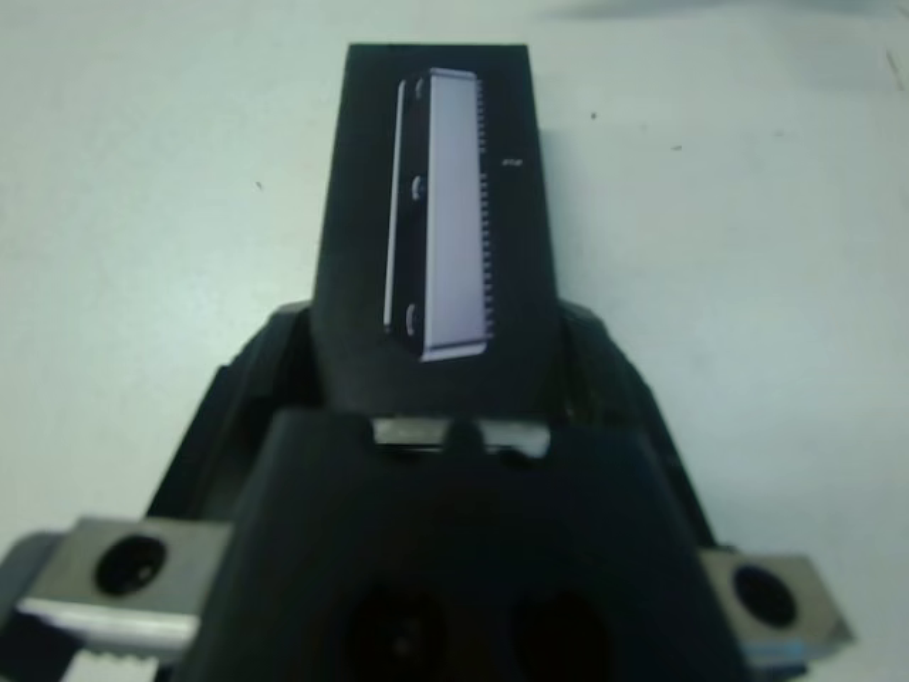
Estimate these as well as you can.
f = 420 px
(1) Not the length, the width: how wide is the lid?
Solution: 5.5 cm
